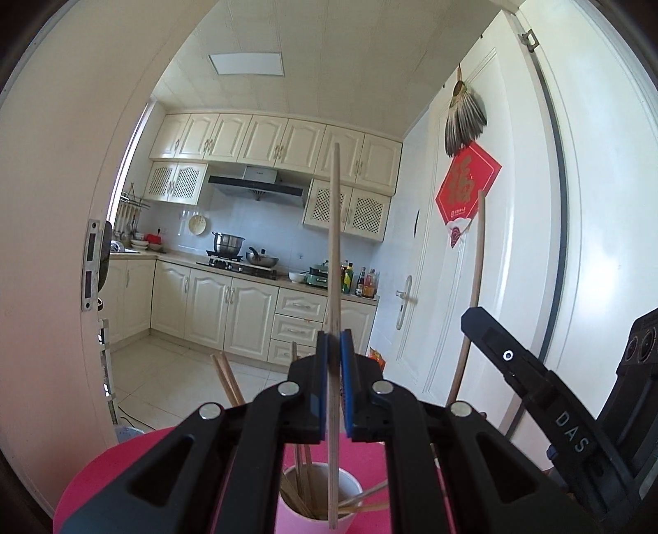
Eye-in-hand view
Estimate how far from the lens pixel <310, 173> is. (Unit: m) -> approximately 2.140 m
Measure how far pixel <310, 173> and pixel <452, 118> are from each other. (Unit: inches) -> approximately 61.3 in
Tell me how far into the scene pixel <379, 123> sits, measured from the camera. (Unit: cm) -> approximately 197.4 cm
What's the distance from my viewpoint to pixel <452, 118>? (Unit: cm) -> approximately 76.2 cm
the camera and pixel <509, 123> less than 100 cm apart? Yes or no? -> yes
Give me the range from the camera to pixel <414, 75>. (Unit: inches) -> approximately 48.8 in
